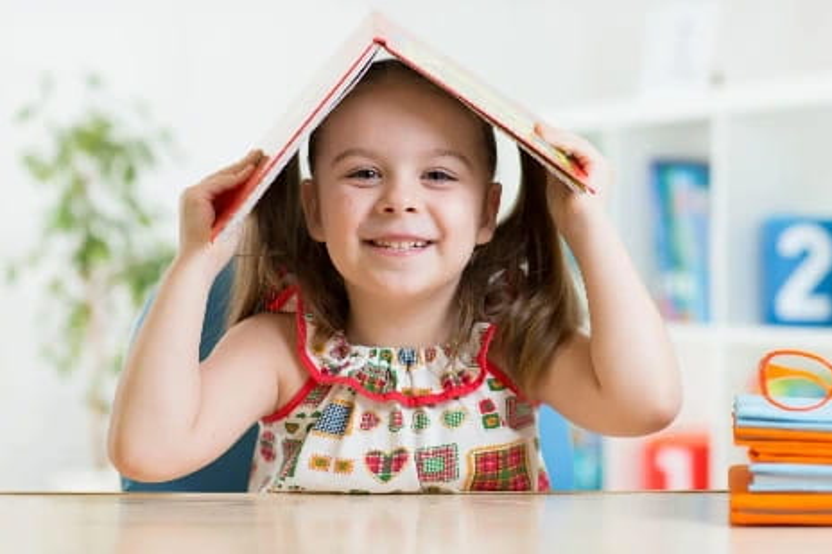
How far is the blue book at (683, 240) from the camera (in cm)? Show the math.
Edge pixels: (679, 159), (679, 320)
Actual size ≈ 26.2 cm
Apparent size = 320 − 159 = 161 px
Focal length ≈ 2110 px
Depth = focal length × actual size / apparent size = 2110 × 26.2 / 161 = 343.4 cm
